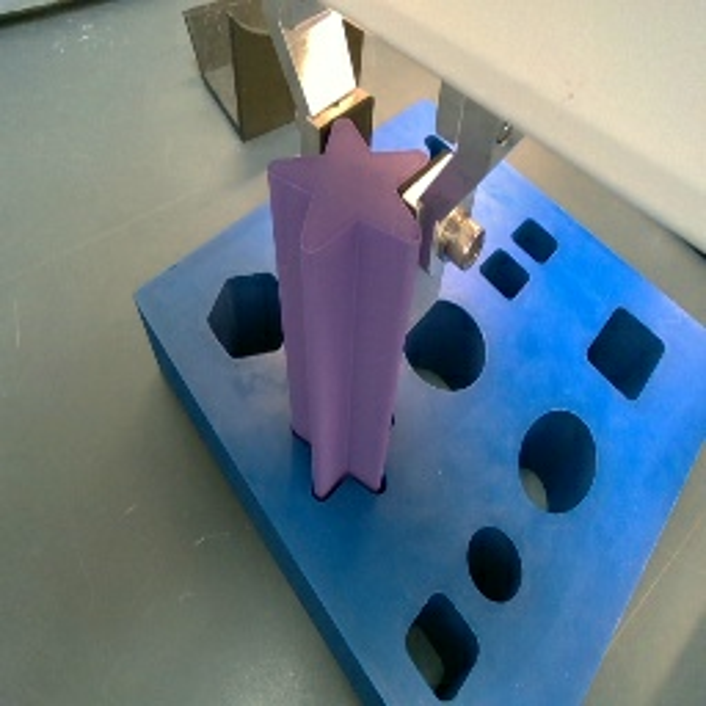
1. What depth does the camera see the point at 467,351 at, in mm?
The distance from the camera to the point at 467,351 is 235 mm.
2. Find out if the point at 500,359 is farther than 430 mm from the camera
no
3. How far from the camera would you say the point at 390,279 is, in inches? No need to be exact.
The depth of the point at 390,279 is 5 in.
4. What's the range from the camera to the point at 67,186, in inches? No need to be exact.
In camera coordinates, the point at 67,186 has a depth of 13 in.
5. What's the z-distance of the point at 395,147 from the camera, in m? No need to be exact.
The camera is separated from the point at 395,147 by 0.26 m.
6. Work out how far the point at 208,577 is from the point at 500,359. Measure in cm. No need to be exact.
The estimated distance from the point at 500,359 to the point at 208,577 is 16 cm.
